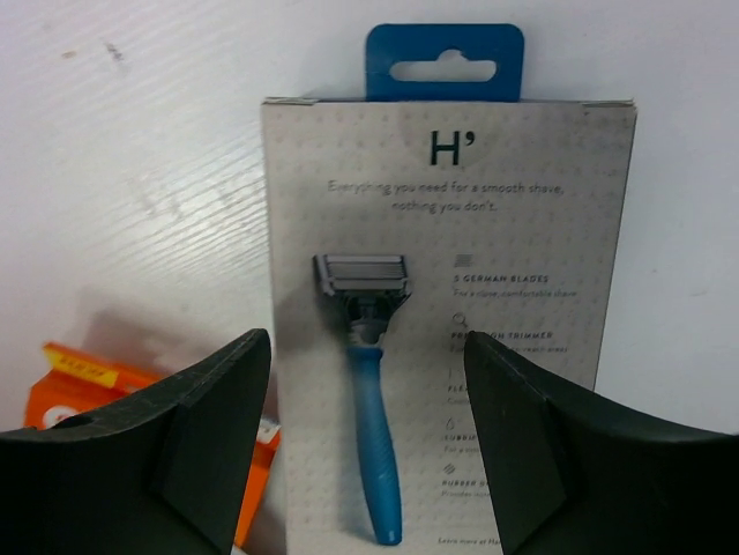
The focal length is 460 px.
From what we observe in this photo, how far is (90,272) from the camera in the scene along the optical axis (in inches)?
7.21

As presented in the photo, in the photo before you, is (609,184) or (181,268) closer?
(609,184)

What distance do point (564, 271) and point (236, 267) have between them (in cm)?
12.0

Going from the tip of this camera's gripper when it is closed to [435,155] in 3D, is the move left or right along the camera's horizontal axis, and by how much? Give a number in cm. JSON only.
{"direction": "right", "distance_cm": 2.3}

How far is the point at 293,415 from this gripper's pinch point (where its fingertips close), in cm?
4.0

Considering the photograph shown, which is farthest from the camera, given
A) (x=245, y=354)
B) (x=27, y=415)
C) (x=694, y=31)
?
(x=27, y=415)

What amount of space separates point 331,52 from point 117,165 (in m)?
0.09

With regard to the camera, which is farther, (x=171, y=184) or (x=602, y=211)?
(x=171, y=184)

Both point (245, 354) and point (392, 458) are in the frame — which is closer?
point (245, 354)

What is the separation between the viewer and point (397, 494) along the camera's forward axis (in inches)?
6.47

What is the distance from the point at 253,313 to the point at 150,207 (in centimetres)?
5.7

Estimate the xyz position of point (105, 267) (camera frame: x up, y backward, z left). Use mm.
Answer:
(3, -182, 106)

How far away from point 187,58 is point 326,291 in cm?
9.7

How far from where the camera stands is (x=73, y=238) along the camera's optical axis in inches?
7.06

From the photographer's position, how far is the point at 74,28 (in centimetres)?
15.8

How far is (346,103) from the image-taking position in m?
0.13

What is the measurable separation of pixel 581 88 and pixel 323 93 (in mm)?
91

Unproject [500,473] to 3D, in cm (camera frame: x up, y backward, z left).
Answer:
(-4.7, -10.7, -3.2)

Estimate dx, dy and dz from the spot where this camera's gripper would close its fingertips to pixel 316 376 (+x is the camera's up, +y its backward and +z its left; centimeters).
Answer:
(-1.6, -0.7, 1.4)

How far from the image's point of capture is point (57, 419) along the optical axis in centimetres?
17.4

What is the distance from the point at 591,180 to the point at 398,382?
0.09 metres

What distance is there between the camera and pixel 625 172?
133 millimetres

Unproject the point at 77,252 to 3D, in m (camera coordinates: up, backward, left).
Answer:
(0.009, -0.181, 0.116)

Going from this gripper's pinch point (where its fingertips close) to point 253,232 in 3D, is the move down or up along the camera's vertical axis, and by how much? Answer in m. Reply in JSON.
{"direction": "up", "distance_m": 0.035}

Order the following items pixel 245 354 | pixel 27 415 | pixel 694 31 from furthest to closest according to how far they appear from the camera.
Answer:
1. pixel 27 415
2. pixel 694 31
3. pixel 245 354

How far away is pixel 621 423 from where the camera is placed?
71 millimetres

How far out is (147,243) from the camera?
0.18m
